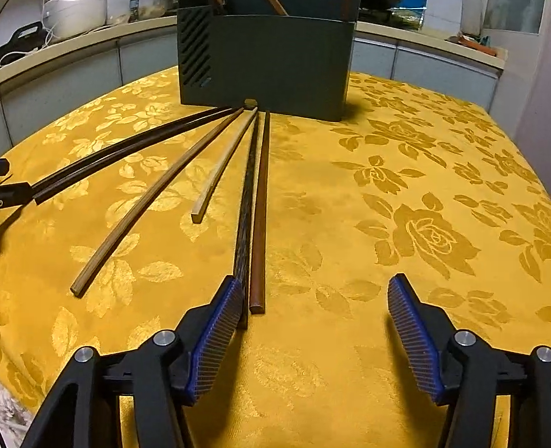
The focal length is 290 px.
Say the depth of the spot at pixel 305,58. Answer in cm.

About 26.9 cm from the camera.

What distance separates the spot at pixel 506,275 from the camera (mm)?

Close to 142 mm.

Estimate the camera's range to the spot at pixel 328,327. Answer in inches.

Around 5.0 in.

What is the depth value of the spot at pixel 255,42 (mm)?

Looks like 271 mm.

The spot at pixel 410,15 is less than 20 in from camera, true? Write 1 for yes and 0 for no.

0

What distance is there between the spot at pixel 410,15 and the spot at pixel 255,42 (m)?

I get 1.354 m.

